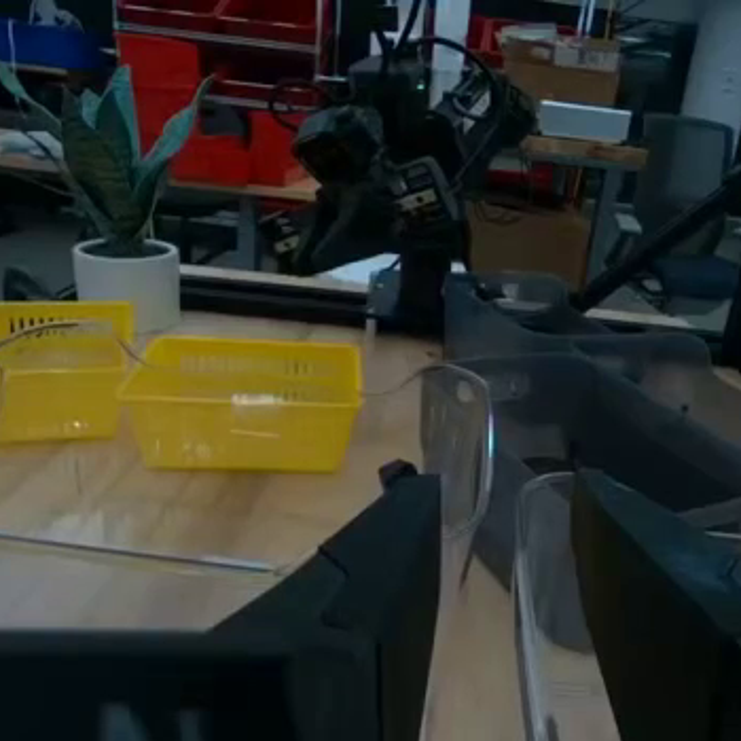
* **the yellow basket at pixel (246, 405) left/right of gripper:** left
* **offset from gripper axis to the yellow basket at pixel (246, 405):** left by 14.3 centimeters, then down by 10.2 centimeters
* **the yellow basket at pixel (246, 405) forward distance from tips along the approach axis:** 30.5 centimeters
